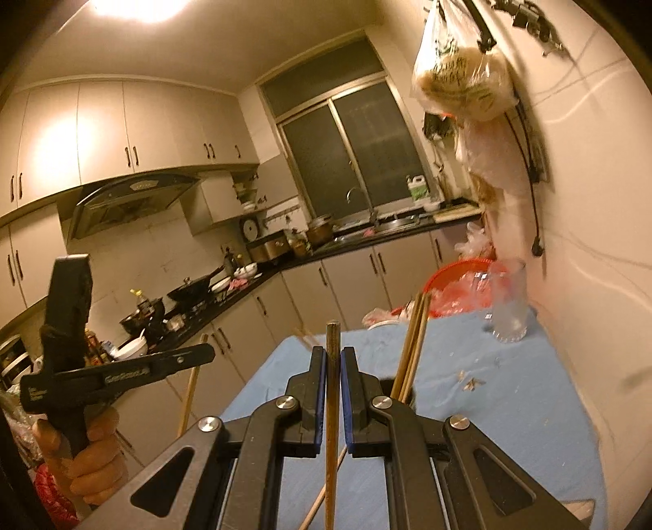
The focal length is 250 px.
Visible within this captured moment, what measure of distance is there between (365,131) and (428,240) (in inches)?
45.13

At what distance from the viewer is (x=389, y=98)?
1.59 metres

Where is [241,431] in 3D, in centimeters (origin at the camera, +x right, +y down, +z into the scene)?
(-2.9, 4.6, 6.8)

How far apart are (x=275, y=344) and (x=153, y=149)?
1.52 m

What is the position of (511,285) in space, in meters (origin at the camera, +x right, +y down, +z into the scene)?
(0.324, -0.005, 0.363)

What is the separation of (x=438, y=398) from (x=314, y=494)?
0.816 feet

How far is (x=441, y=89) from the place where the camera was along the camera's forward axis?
378 mm

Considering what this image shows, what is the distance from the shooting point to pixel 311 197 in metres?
2.18

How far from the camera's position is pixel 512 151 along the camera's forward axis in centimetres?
43.4

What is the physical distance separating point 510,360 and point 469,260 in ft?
1.93

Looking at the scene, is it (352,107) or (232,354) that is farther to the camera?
(352,107)

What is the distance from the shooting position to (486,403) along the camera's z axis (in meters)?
0.30

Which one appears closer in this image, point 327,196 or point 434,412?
point 434,412

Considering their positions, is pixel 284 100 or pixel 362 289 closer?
pixel 362 289

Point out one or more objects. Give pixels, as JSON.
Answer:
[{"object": "clear glass", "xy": [507, 302]}]

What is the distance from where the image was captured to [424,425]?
0.07 m

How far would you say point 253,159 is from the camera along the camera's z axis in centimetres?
199.6

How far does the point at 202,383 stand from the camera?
1.06 metres
